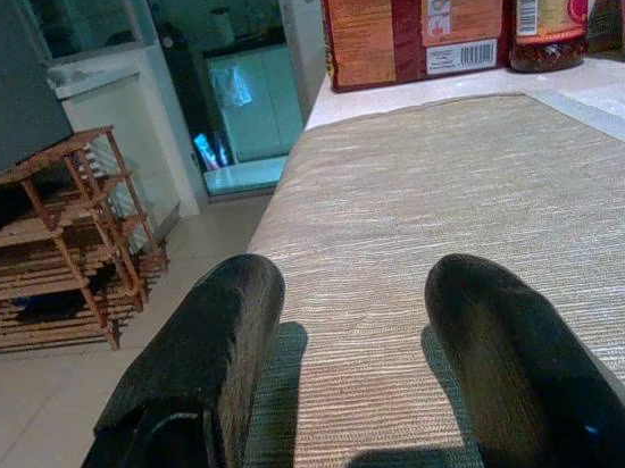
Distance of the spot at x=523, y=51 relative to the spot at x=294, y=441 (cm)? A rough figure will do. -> Approx. 40 cm
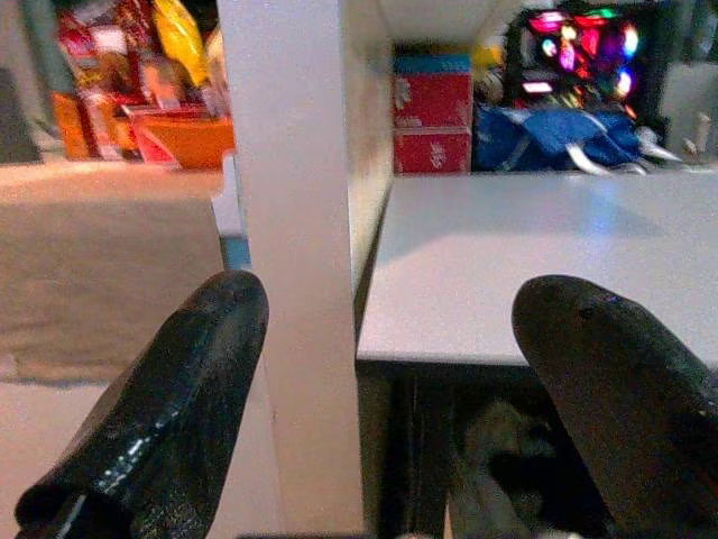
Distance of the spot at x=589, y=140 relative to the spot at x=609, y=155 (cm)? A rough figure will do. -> Approx. 5 cm
